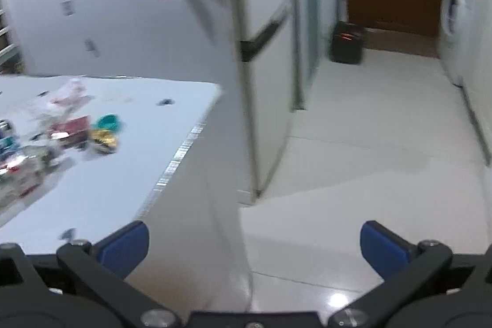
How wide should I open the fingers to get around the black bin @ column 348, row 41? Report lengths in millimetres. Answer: 248
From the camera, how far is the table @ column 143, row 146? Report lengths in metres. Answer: 0.548
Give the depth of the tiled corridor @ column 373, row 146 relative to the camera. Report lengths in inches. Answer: 63.6
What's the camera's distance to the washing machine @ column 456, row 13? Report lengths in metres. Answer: 1.817
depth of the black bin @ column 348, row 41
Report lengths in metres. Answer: 2.215
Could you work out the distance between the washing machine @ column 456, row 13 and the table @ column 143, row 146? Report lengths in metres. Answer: 2.198
